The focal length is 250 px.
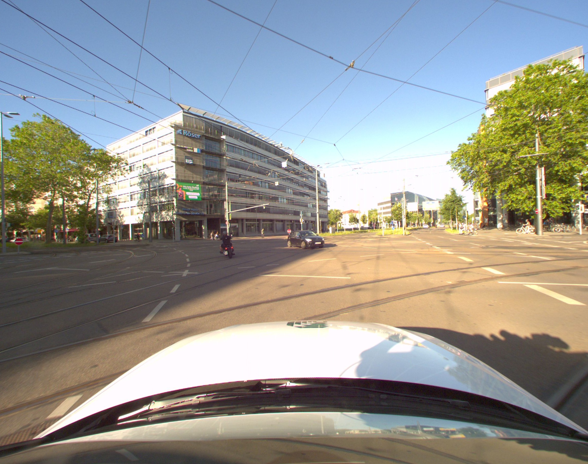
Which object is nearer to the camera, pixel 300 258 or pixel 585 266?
pixel 585 266

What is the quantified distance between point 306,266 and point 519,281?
649 cm

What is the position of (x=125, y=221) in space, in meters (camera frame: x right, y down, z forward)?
(-39.11, -2.53, 59.12)

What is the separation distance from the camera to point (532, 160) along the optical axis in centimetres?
2860

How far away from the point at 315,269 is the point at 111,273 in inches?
322

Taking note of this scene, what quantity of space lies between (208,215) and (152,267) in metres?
42.1

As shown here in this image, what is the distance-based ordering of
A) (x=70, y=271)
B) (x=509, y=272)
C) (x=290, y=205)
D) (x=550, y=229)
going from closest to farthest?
1. (x=509, y=272)
2. (x=70, y=271)
3. (x=550, y=229)
4. (x=290, y=205)

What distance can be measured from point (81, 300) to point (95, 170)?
4360 cm

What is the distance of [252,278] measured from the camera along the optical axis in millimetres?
7859

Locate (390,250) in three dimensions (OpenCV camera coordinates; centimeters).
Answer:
(609, 114, 1547)

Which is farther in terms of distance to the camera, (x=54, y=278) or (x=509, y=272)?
(x=54, y=278)

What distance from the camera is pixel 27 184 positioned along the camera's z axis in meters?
35.6

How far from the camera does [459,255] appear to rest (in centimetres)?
1165

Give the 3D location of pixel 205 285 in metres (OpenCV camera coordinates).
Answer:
(-2.53, 1.52, 7.23)

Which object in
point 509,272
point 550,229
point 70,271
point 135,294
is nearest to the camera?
point 135,294

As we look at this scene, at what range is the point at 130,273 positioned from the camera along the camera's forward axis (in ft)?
33.6

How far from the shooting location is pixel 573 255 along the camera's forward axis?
404 inches

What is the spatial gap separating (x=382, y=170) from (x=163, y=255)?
17.1m

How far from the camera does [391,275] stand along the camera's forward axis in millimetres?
7414

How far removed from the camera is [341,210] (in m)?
58.7

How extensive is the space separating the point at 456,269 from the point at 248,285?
6.76 m

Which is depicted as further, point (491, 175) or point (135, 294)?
point (491, 175)

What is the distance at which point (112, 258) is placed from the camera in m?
16.9
